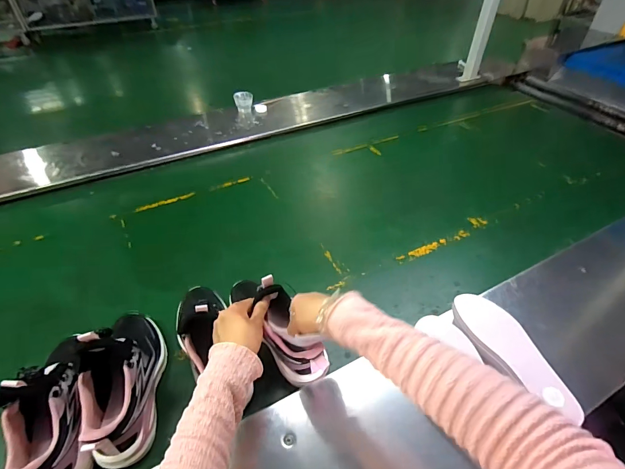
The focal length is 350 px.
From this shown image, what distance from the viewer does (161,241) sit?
2.651 feet

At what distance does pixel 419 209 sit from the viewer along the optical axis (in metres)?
0.880

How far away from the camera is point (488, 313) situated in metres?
0.538

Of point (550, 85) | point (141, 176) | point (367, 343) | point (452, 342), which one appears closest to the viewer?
point (367, 343)

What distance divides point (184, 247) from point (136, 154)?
41.6 cm

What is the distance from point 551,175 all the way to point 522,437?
0.955m

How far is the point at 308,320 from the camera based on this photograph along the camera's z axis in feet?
1.445

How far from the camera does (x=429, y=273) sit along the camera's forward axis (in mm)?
730

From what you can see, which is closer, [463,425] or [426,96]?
[463,425]

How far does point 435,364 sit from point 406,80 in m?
1.456

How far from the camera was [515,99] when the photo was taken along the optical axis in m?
1.456

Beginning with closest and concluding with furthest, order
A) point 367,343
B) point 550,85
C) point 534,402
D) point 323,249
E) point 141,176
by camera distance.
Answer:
point 534,402 < point 367,343 < point 323,249 < point 141,176 < point 550,85

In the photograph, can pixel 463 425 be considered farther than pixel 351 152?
No

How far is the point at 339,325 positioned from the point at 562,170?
0.970 metres

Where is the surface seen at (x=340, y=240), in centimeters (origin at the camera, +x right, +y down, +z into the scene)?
(6.6, 1.5, 80.1)

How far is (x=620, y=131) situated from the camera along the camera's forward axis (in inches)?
46.25

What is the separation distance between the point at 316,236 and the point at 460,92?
3.519 ft

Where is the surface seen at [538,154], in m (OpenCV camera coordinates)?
(0.674, -0.237, 1.038)

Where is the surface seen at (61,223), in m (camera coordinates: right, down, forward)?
(-0.604, -0.026, 0.850)

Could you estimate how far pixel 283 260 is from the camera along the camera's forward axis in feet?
2.509

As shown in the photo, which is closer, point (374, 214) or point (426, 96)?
point (374, 214)

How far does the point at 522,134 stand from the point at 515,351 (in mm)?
942

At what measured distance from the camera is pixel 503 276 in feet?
2.295
